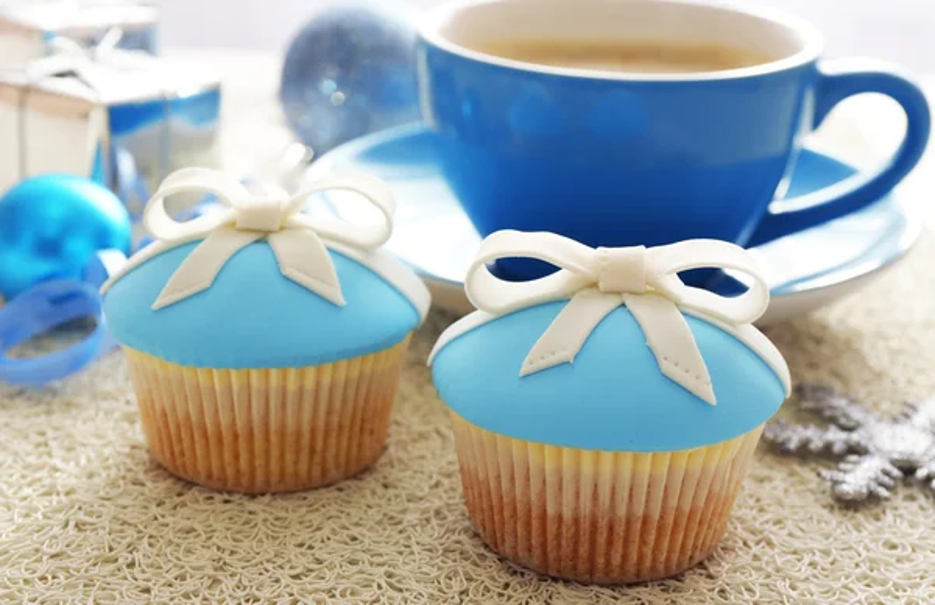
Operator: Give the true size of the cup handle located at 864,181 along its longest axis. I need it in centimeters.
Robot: 5.5 cm.
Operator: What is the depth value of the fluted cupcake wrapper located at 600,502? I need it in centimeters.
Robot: 33.7 cm.
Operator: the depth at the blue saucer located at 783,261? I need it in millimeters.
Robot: 441 mm.
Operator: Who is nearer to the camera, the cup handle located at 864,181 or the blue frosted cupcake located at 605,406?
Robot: The blue frosted cupcake.
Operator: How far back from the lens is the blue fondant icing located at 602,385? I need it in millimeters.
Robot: 326 mm.
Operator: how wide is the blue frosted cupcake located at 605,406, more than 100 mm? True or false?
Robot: False.
